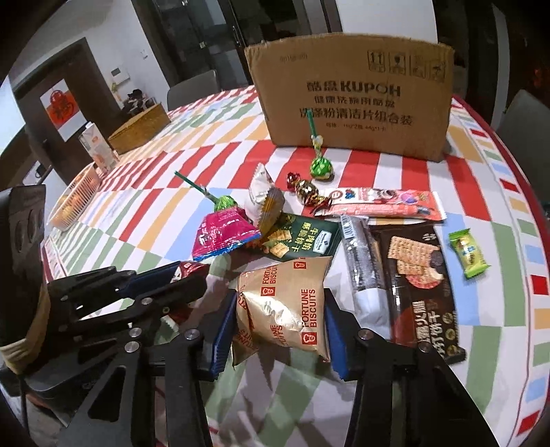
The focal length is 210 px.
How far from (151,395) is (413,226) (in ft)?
0.646

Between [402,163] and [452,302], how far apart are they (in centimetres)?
17.2

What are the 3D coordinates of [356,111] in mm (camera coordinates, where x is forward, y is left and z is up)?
(194, -87, 139)

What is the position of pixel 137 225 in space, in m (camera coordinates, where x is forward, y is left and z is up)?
(0.269, 0.212, 0.017)

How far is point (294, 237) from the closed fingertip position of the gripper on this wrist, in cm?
5.9

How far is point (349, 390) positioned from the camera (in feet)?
0.344

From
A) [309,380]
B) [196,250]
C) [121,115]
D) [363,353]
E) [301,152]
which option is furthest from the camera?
[121,115]

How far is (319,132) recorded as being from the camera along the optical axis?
23.7 centimetres

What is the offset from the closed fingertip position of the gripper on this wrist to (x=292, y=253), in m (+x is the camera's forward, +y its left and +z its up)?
(0.036, -0.010, 0.024)

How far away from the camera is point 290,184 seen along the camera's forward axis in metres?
0.213

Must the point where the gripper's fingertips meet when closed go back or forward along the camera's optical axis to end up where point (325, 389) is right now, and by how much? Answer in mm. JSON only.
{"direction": "back", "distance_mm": 20}

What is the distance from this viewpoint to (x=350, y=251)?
0.149 meters

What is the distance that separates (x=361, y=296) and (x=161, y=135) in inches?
27.02

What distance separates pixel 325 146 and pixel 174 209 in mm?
217

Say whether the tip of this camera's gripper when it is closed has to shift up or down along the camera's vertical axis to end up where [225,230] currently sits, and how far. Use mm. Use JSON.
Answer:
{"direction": "up", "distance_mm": 41}

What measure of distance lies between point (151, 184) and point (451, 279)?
1.475 feet

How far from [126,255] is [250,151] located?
0.773ft

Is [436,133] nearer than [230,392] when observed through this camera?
No

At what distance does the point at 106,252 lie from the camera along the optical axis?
0.260m

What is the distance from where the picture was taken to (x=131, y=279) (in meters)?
0.124

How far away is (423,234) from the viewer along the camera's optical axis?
14.0cm

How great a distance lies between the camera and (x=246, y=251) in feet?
0.626

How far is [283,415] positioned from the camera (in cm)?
10.3

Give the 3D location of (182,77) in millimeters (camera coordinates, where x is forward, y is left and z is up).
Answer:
(1417, 893, 1499)

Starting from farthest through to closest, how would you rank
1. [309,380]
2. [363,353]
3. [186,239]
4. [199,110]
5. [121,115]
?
1. [121,115]
2. [199,110]
3. [186,239]
4. [309,380]
5. [363,353]

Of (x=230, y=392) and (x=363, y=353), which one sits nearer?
(x=363, y=353)

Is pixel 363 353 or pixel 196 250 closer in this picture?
pixel 363 353
